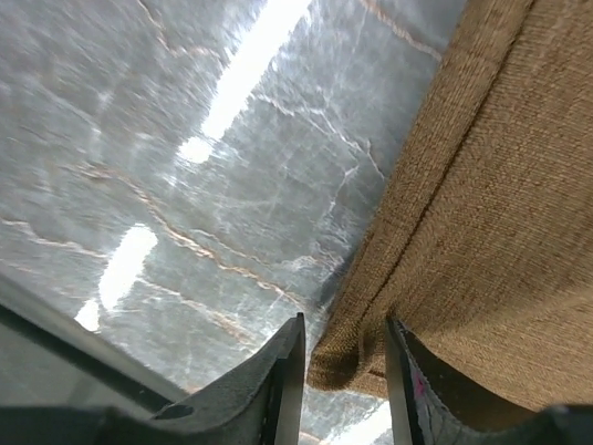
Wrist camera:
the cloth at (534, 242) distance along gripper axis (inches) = 0.4
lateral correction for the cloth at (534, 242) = right
